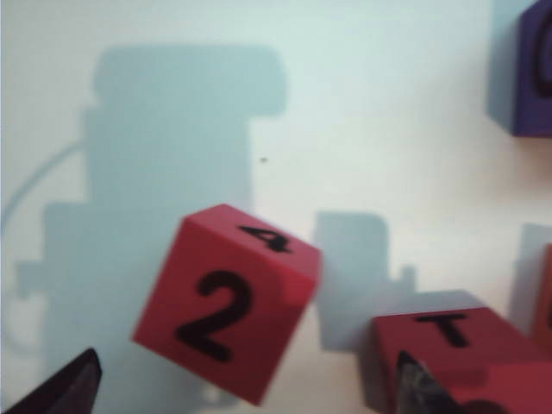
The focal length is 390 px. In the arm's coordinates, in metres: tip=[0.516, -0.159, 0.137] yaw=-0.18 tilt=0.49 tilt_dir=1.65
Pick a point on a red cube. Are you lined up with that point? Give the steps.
Red cube: at (226, 303)
Where the gripper would land: (271, 317)
Gap right in the picture ≈ -0.016 m
Gap up in the picture ≈ 0.004 m
Picture right, in the arm's axes = (cos(yaw), sin(yaw)) = (cos(-0.18), sin(-0.18)) = (0.984, -0.179)
Picture up, in the arm's axes = (-sin(yaw), cos(yaw)) = (0.179, 0.984)
Move = gap right · picture right + gap up · picture up = -0.016 · (0.984, -0.179) + 0.004 · (0.179, 0.984) = (-0.015, 0.007) m
Goal = tip + move = (0.516, -0.159) + (-0.015, 0.007) = (0.501, -0.152) m
Length of the move = √((-0.015)² + 0.007²) = 0.017 m
Lined up (within 0.02 m)? 0.017 < 0.02, so yes
